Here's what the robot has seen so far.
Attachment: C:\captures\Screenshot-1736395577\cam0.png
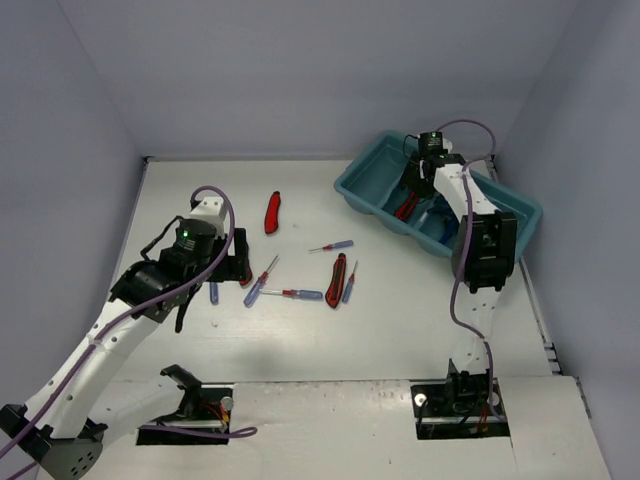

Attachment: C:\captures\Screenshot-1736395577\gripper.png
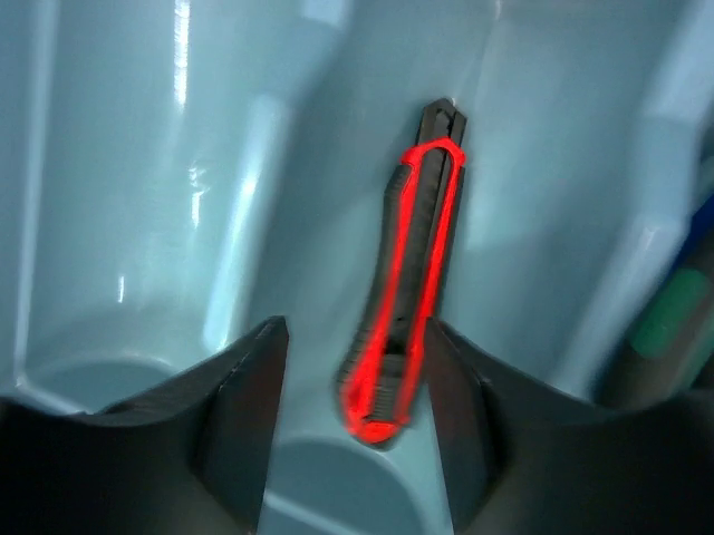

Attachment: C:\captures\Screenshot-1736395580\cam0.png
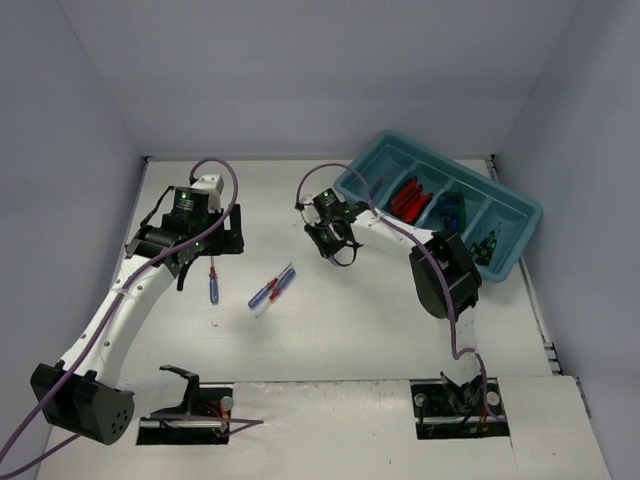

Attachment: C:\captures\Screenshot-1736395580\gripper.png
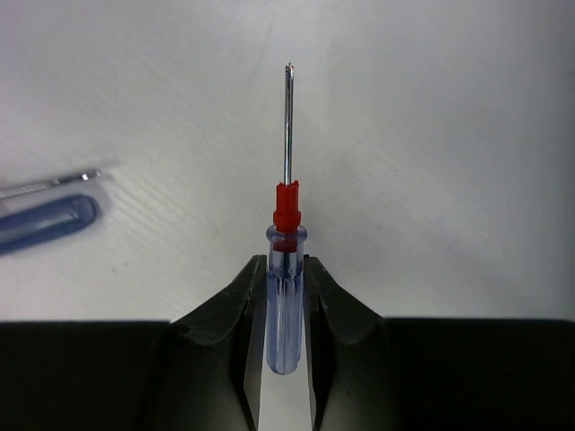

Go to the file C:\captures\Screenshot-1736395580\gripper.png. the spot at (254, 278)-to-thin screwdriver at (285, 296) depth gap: 22 millimeters
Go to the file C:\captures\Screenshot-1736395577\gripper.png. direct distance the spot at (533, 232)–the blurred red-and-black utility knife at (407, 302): 60 millimeters
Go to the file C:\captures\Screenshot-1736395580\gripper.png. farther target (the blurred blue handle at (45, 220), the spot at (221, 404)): The blurred blue handle at (45, 220)
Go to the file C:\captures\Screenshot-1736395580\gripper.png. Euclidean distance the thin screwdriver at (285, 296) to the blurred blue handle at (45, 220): 121 millimeters
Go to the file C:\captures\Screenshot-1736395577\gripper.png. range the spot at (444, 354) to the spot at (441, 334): 12 millimeters
